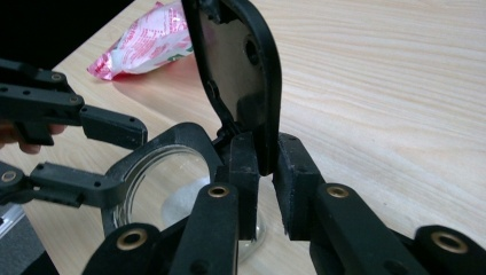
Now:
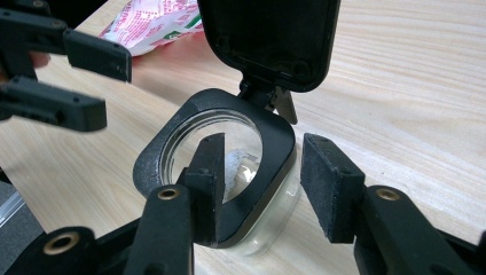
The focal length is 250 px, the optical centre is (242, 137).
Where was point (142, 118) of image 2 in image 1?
hidden
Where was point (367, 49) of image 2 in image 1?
[371, 73]
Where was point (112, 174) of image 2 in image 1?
hidden
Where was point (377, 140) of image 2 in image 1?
[380, 168]
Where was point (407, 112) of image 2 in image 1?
[411, 140]
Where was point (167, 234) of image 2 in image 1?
on the gripper
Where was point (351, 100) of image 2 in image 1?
[354, 125]
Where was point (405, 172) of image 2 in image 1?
[408, 204]
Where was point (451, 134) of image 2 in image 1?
[456, 165]
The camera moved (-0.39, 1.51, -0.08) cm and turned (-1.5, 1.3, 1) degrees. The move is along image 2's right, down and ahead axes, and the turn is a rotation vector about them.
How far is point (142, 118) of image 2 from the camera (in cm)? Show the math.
In image 1: hidden, so can't triangulate
Depth by eye ≈ 27.3 cm
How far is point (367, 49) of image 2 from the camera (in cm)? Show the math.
In image 1: (371, 73)
Lens distortion: small
Corrected for the turn = (371, 73) rotated by (1.5, -1.3, -1) degrees = (364, 65)
Parallax in y = 65 - 49 = 16 px
Pixels from centre = 65 - 137 = -72 px
Depth = (focal length × move down - pixels from centre × move ahead) / parallax = (250 × 1.51 - (-72) × (-0.08)) / 16 = (377.5 - 5.76) / 16 = 371.74 / 16 = 23.2 cm
